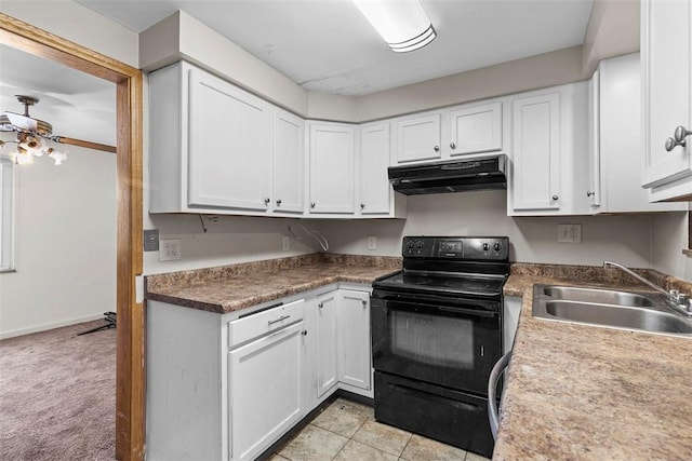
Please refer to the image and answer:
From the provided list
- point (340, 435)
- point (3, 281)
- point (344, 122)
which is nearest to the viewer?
point (340, 435)

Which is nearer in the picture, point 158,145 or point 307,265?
point 158,145

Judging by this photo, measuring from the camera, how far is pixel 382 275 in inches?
91.2

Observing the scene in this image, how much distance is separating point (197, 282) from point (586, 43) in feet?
8.36

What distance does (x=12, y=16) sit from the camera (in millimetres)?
1335

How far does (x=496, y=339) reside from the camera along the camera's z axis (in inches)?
69.3

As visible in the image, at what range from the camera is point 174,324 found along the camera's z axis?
167cm

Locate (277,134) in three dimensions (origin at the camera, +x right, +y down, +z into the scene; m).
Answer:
(-0.46, -0.65, 2.28)

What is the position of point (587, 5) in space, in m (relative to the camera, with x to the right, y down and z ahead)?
(1.13, -1.06, 1.59)

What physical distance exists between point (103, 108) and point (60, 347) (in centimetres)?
240

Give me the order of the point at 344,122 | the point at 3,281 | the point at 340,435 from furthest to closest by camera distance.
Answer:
the point at 3,281, the point at 344,122, the point at 340,435

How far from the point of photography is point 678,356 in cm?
85

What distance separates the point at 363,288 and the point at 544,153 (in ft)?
4.58

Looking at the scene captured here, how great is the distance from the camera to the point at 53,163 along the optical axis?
12.9 ft

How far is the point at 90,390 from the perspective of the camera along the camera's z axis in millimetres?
2520

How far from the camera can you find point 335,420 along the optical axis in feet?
6.97

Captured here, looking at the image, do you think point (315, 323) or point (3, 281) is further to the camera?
point (3, 281)

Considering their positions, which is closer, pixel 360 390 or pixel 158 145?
pixel 158 145

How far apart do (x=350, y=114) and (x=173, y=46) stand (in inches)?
52.5

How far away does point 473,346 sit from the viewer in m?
1.82

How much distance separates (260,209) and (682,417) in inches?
77.5

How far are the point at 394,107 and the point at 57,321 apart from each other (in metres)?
4.50

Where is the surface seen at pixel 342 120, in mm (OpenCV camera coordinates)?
(-29, -858, 2635)
